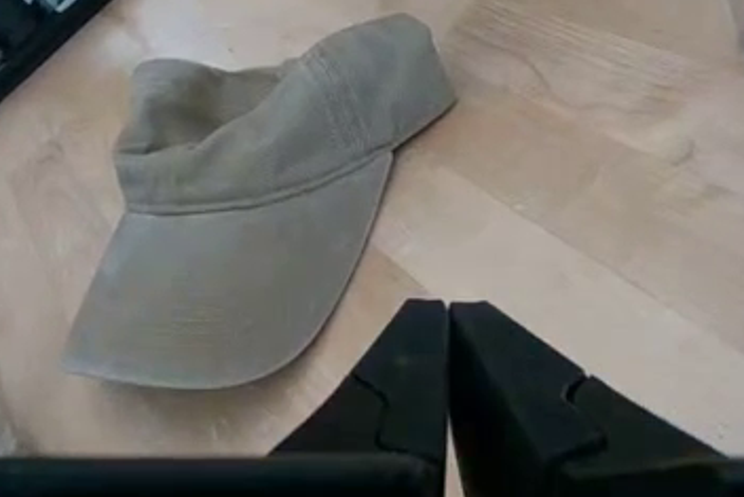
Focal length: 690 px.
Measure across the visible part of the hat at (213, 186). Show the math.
Actual span ≈ 12.7 cm
Edges: (114, 162), (368, 226)
Span in the image = √((368 - 114)² + (226 - 162)²) = 262 px
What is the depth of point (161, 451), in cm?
29.3
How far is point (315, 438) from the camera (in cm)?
6.2
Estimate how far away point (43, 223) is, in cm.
45.0
